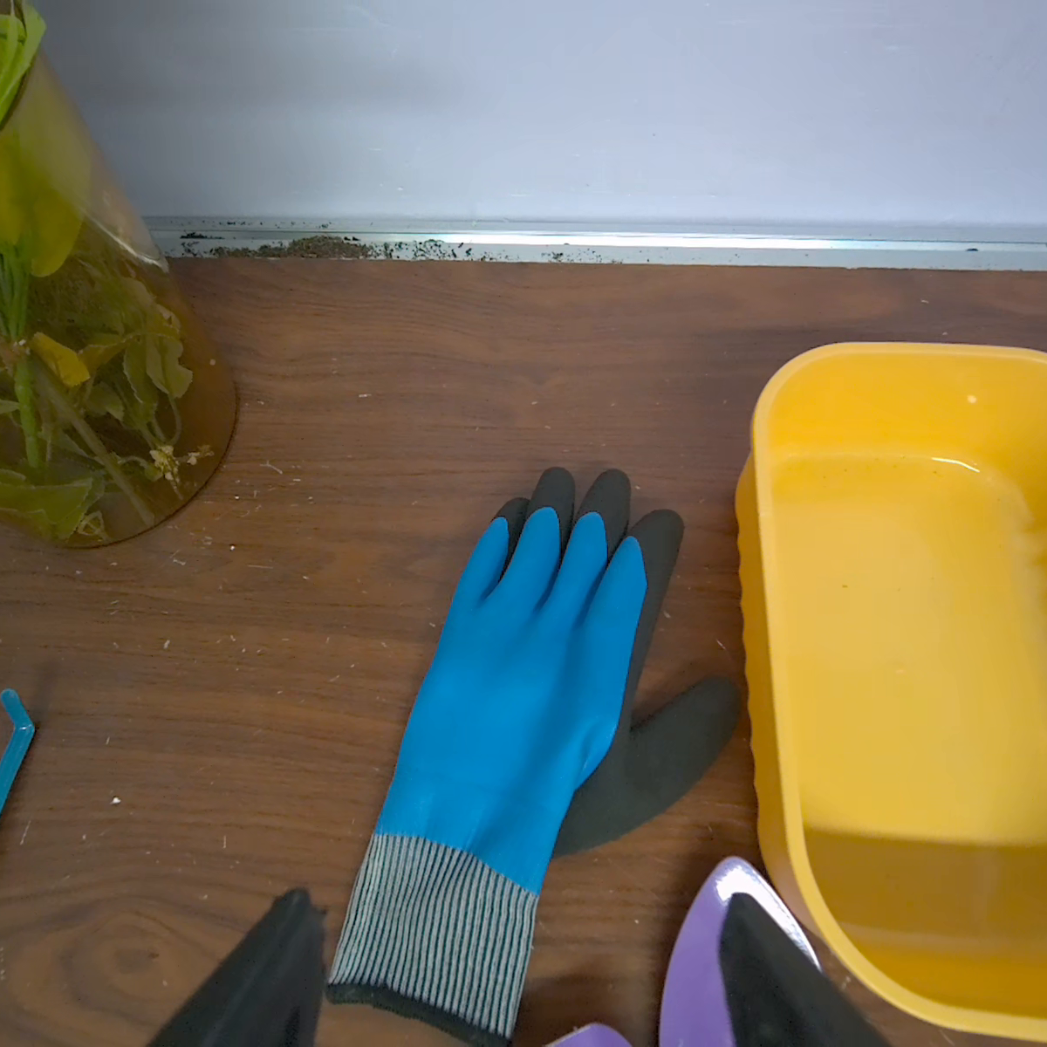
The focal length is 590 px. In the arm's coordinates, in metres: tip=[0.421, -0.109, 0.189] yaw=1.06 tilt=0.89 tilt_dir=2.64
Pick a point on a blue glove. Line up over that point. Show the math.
Blue glove: at (531, 671)
Where the gripper would land: (512, 865)
Offset right in the image ≈ 0.009 m
Offset up in the image ≈ 0.074 m
Image right, in the arm's axes = (cos(yaw), sin(yaw)) = (cos(1.06), sin(1.06)) = (0.489, 0.872)
Image up, in the arm's axes = (-sin(yaw), cos(yaw)) = (-0.872, 0.489)
Move = offset right · image right + offset up · image up = 0.009 · (0.489, 0.872) + 0.074 · (-0.872, 0.489) = (-0.060, 0.044) m
Target = tip + move = (0.421, -0.109) + (-0.060, 0.044) = (0.361, -0.065) m
Distance to move = √((-0.060)² + 0.044²) = 0.074 m
Lined up before the move (within 0.02 m)? 0.074 ≥ 0.02, so no
